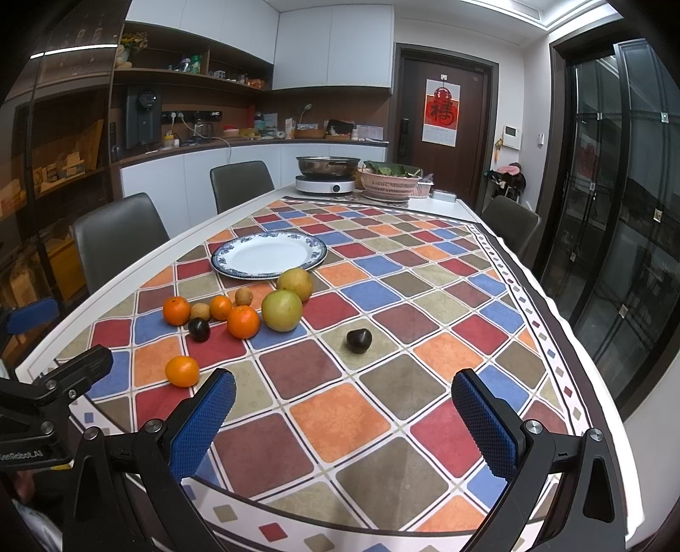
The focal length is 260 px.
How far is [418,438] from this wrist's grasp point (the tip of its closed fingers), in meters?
0.130

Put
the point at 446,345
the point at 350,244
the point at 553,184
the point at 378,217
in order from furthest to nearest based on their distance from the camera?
the point at 553,184 > the point at 378,217 > the point at 350,244 > the point at 446,345

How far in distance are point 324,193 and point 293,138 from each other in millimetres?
1427

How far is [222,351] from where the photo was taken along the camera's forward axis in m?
0.272

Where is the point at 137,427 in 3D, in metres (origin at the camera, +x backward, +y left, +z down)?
(-0.167, 0.197, 0.129)

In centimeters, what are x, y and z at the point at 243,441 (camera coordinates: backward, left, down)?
(-18.4, 8.5, 12.5)

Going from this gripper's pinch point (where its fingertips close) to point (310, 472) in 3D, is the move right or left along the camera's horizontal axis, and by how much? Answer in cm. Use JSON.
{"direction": "left", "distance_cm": 2.7}

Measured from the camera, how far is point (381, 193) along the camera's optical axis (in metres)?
0.913

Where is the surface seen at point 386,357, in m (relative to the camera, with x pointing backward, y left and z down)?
(-0.283, -0.047, 0.072)

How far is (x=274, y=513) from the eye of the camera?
5.27 inches

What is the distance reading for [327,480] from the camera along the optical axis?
163mm

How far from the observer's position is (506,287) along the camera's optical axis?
44.2 centimetres

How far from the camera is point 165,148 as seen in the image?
1.124 metres

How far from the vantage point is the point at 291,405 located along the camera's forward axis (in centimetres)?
22.3

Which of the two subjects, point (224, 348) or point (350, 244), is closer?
point (224, 348)

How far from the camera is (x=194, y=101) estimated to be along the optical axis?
126.5 centimetres

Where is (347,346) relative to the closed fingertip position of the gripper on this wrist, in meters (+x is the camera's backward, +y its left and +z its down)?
(-0.165, -0.003, 0.024)

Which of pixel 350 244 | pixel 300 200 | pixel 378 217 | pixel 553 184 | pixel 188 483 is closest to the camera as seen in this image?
pixel 188 483

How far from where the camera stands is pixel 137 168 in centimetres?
75.0

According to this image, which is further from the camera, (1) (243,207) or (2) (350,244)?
(1) (243,207)

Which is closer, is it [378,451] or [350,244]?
[378,451]

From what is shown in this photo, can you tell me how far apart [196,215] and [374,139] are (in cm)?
163.7

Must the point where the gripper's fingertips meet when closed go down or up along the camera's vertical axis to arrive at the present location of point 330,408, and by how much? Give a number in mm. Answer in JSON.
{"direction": "down", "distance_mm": 69}

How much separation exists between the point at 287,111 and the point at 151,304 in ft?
7.961

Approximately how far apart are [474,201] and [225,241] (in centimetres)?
237.7

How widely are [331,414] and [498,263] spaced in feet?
1.730

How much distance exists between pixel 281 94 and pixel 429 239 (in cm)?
220.8
